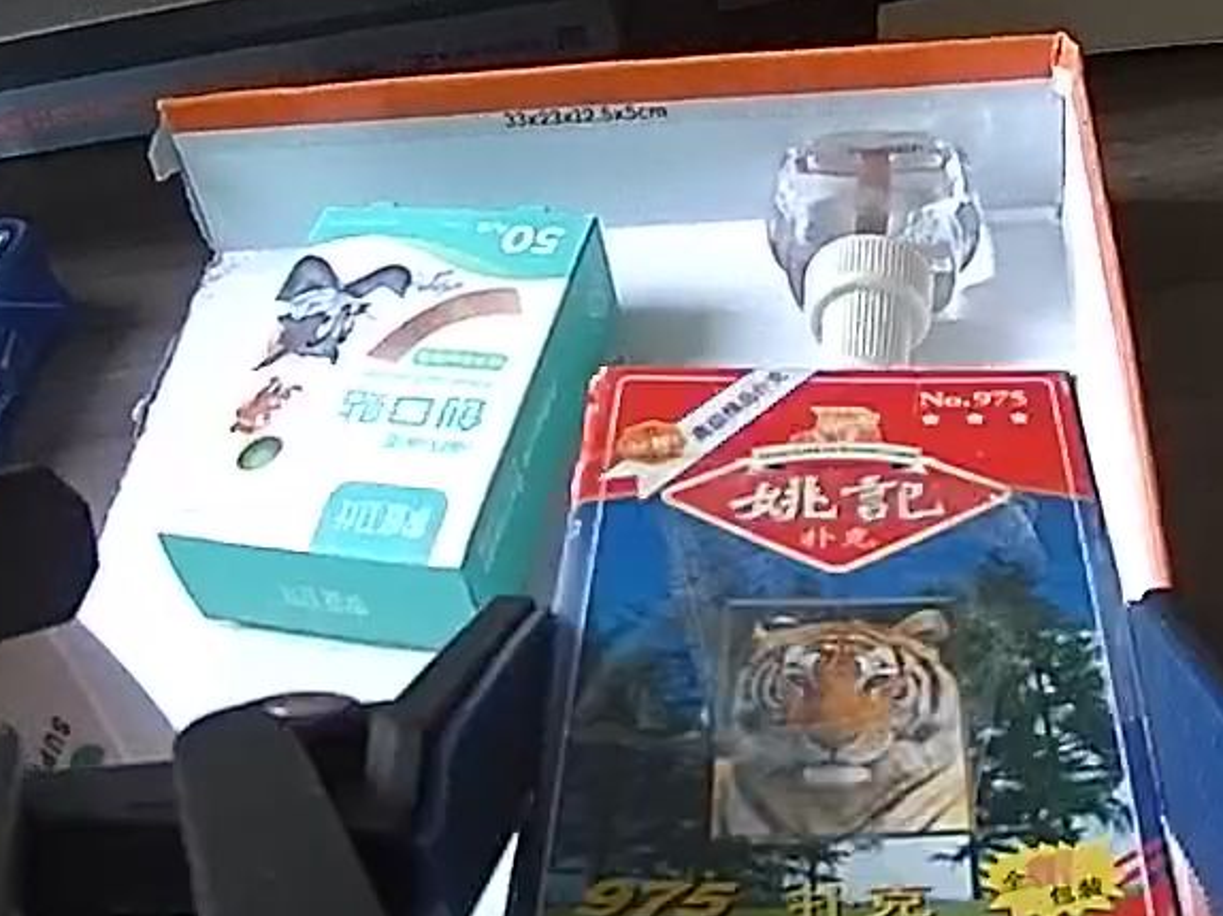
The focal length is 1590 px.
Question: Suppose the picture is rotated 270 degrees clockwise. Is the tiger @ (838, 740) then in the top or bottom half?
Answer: top

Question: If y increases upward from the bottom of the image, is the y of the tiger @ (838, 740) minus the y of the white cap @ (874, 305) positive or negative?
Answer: negative

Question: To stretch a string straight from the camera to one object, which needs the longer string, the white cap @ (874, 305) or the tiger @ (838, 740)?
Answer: the white cap

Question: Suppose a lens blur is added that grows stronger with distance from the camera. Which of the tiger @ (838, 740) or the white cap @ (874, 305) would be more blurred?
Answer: the white cap

